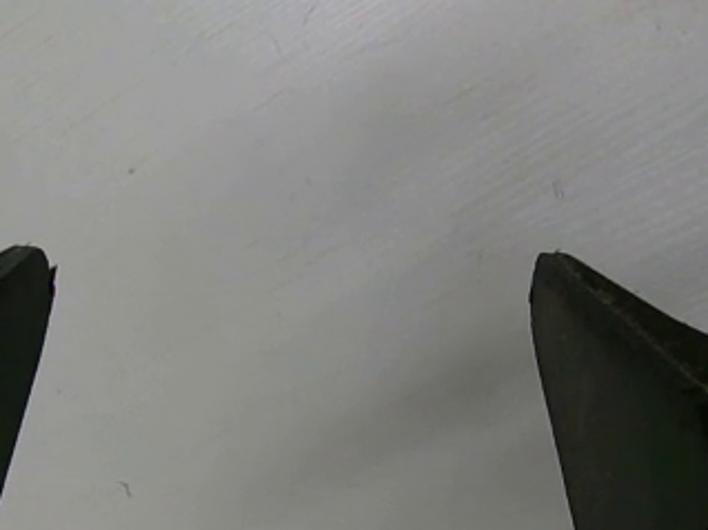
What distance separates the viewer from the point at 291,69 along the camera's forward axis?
0.338m

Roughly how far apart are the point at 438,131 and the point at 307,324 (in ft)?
0.315

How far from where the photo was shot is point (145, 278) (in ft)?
1.214

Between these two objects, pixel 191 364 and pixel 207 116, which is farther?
pixel 191 364

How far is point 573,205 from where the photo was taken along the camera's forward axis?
1.094 feet

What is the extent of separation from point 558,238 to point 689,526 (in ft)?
0.835

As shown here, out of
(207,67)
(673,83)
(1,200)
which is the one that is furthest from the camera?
(1,200)

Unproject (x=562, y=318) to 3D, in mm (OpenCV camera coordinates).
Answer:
(31, 8, 132)

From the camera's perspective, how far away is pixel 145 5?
1.119 feet

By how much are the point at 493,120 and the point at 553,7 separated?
47 mm

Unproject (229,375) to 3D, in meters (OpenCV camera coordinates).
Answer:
(-0.053, 0.046, 0.374)

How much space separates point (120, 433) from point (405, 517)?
128 mm

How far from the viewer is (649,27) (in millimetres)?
313

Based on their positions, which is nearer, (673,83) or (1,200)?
(673,83)

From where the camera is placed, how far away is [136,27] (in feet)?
1.128

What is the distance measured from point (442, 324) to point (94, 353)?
153mm

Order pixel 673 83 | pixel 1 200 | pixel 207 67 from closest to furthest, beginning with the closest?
pixel 673 83 < pixel 207 67 < pixel 1 200

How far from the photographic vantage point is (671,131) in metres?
0.321

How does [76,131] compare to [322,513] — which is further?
[322,513]

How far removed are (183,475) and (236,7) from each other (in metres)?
0.203

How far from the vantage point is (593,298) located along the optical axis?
0.119 meters

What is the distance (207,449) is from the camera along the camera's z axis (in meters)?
0.385

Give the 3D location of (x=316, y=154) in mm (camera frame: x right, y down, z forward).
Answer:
(-15, -44, 345)
